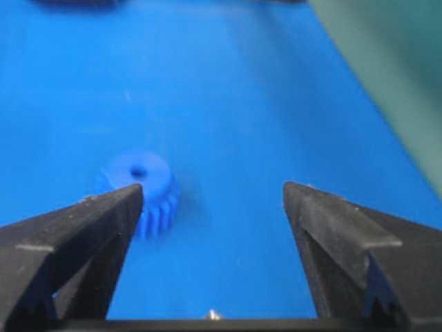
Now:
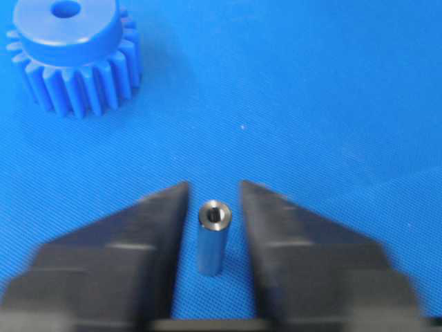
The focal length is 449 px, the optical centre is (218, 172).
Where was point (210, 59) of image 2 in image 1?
[224, 213]
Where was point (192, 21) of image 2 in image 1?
[215, 183]
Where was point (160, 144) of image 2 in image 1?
[181, 269]
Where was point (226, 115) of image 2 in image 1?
[228, 255]
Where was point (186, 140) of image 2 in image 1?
[199, 269]
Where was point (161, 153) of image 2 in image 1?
[181, 276]
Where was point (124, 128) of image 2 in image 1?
[159, 253]
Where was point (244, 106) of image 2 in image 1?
[242, 251]
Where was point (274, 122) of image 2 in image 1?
[260, 266]
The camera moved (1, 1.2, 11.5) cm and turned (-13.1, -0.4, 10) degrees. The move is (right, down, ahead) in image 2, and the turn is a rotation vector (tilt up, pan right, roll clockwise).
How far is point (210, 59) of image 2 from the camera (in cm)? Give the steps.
Match in image 1: (224, 213)
Lens distortion: small
Without the rotation = (224, 213) rotated by (13.1, 0.4, -10) degrees = (225, 108)
Shift in y = 108 − 59 = 49 px
Pixels from centre = 108 − 172 = -64 px
Depth = (focal length × move down − pixels from centre × move ahead) / shift = (449 × 1.2 − (-64) × 11.5) / 49 = (538.8 − (-736)) / 49 = 1274.8 / 49 = 26.0 cm
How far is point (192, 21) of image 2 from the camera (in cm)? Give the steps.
Match in image 1: (215, 183)
Lens distortion: small
Without the rotation = (215, 183) rotated by (13.1, 0.4, -10) degrees = (211, 80)
Shift in y = 80 − 21 = 59 px
Pixels from centre = 80 − 172 = -92 px
Depth = (focal length × move down − pixels from centre × move ahead) / shift = (449 × 1.2 − (-92) × 11.5) / 59 = (538.8 − (-1058)) / 59 = 1596.8 / 59 = 27.1 cm
